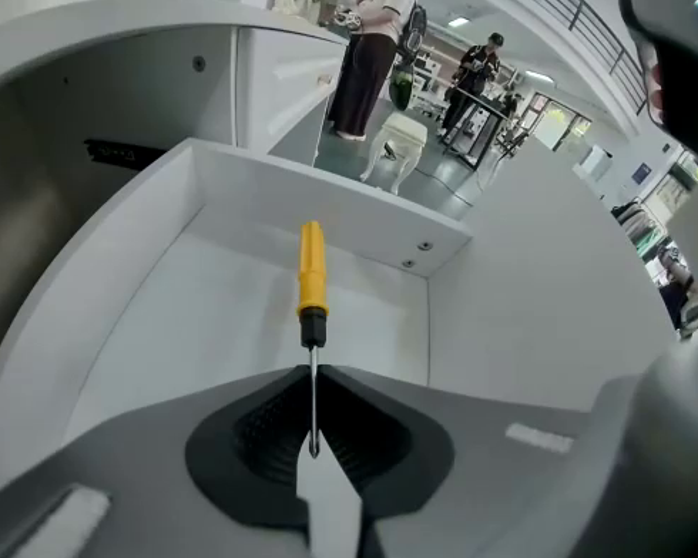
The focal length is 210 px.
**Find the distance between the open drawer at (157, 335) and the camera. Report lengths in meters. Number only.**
0.135

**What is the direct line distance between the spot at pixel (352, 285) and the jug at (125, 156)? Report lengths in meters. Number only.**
not in this picture

